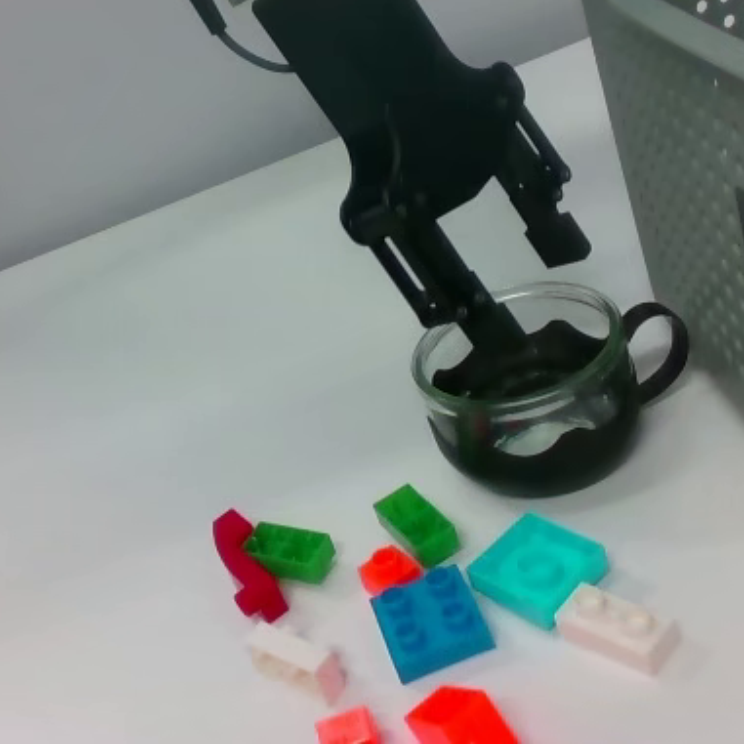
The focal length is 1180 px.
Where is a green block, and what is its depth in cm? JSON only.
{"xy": [414, 524], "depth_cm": 41.1}
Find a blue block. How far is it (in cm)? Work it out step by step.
Pixel: (432, 625)
Edge pixels: (386, 639), (475, 604)
Size in the image = sqrt((475 - 386)^2 + (639 - 604)^2) = 96 px
Physical size ≈ 3.0 cm
Distance = focal length * physical size / size in the image = 1180 * 3.0 / 96 = 36.9 cm
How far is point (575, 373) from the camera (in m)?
0.43
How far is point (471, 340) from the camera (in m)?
0.45
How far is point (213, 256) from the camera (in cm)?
67.0
